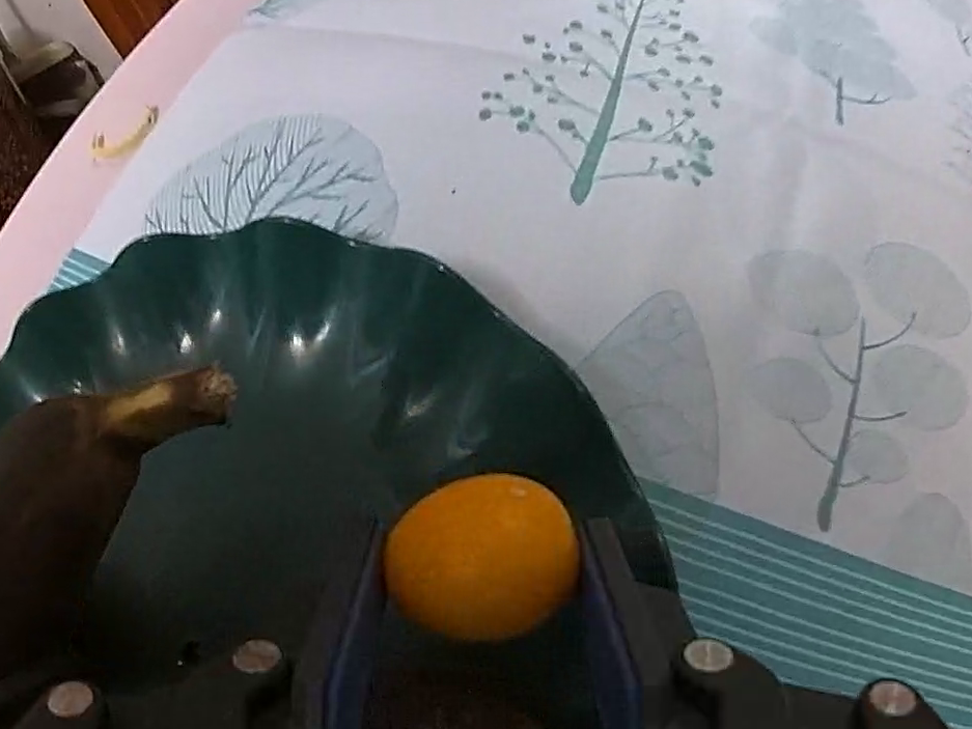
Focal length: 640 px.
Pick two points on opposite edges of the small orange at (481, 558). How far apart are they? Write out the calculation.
Physical span ≈ 3.1 cm
Endpoints: (481, 475), (481, 641)
Span in pixels = 641 - 475 = 166 px
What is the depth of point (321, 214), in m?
0.20
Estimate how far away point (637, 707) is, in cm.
7.3
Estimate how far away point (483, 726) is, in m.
0.10
